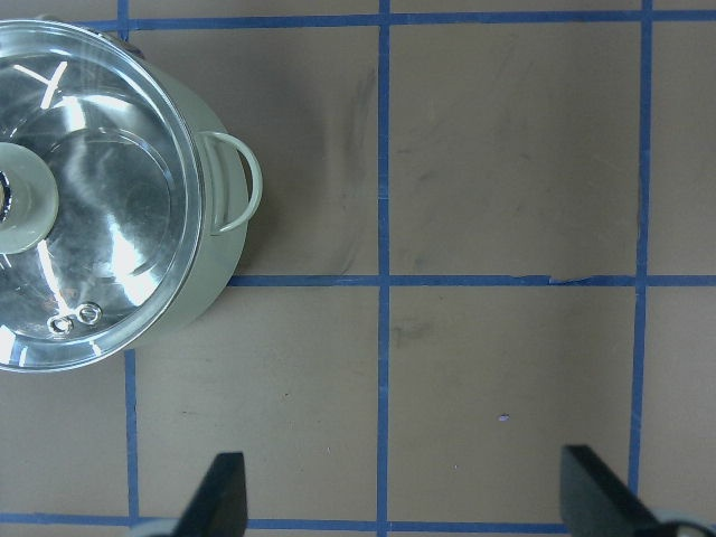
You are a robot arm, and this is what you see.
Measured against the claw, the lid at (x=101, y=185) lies left.
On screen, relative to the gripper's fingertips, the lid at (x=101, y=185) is higher.
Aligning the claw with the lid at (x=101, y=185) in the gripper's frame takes 21 centimeters to the left and 10 centimeters up.
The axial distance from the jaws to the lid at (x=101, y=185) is 24 centimeters.
